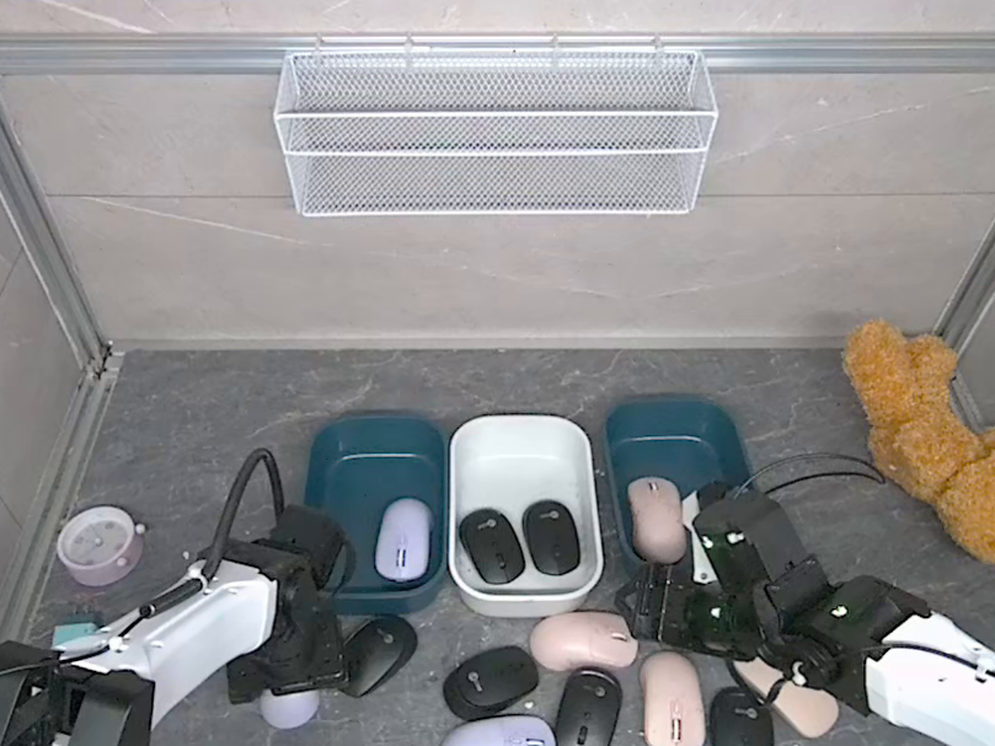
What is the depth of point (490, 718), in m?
0.885
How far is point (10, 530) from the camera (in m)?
1.082
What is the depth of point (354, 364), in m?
1.221
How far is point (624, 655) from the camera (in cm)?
92.8
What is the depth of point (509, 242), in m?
1.142
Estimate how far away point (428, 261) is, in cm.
116.9
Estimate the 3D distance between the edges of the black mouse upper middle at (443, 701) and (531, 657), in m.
0.099
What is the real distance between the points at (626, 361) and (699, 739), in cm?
52.6
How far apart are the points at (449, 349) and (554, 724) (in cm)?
54.4
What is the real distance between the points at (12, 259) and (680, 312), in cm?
85.7
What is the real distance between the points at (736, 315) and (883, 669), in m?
0.758
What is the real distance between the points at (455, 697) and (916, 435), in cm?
56.8
